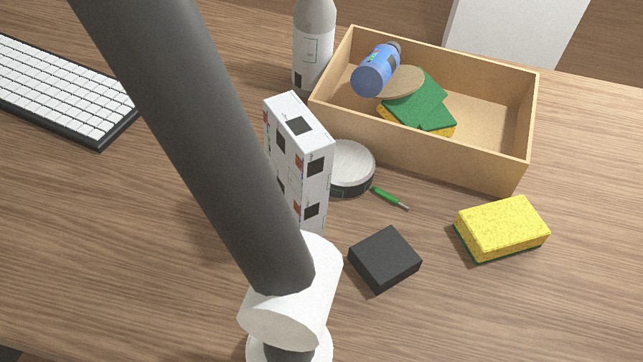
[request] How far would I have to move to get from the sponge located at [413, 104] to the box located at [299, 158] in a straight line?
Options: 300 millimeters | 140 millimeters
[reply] 300 millimeters
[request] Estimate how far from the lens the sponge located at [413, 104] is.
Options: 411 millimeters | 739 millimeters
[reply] 739 millimeters
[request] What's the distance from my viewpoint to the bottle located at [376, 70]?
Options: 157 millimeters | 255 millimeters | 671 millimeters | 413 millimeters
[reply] 671 millimeters
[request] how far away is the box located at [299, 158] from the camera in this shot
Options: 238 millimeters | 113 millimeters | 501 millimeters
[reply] 501 millimeters
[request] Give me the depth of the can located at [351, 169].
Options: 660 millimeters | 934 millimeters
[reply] 660 millimeters
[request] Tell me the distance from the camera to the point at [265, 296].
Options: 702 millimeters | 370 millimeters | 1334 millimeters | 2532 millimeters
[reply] 370 millimeters
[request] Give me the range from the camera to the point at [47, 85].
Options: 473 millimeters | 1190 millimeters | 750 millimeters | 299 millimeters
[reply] 750 millimeters
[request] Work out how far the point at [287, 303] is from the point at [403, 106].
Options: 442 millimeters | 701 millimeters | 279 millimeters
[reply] 442 millimeters
